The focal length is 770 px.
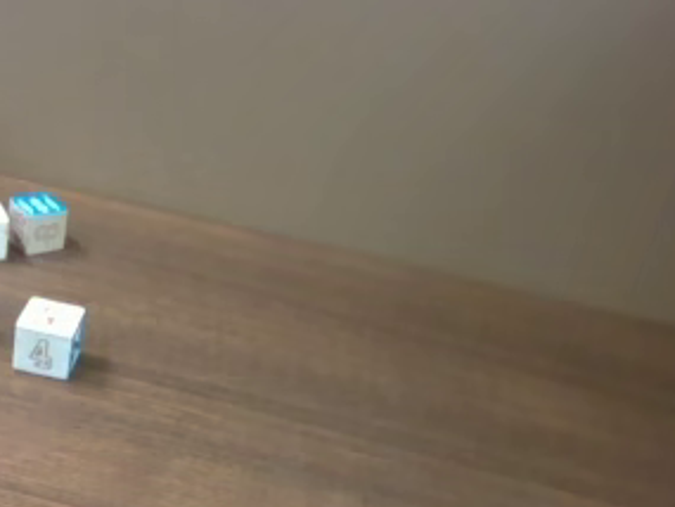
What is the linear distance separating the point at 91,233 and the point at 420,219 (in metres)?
0.262

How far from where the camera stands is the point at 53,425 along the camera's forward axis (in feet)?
1.169

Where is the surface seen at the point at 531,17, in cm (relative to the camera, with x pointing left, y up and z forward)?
(-13.5, 16.8, 57.5)

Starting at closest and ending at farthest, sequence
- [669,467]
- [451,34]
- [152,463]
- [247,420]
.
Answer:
1. [152,463]
2. [247,420]
3. [669,467]
4. [451,34]

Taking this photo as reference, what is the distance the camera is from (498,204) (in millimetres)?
636

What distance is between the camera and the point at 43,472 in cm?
32.8

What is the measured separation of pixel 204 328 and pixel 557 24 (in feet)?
1.096

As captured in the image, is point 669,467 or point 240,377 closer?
point 240,377

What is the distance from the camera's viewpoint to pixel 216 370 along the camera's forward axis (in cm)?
43.7

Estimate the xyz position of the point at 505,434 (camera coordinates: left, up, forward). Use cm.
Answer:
(-9.5, -10.5, 46.1)

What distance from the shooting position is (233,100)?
0.588m

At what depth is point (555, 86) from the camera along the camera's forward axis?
0.597m

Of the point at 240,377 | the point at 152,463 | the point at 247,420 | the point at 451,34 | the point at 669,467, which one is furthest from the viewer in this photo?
the point at 451,34

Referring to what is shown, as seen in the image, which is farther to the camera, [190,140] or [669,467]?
[190,140]

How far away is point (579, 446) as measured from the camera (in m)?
0.473

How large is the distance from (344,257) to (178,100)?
0.590 feet

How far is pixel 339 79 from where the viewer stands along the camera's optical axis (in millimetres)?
586

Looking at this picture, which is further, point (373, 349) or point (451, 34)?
point (451, 34)

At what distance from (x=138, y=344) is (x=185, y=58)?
0.794ft

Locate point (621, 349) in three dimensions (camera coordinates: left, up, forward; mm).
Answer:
(-209, -72, 609)

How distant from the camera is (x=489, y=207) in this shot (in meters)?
0.636

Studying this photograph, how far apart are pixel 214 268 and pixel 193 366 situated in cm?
12.6

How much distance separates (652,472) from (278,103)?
352mm
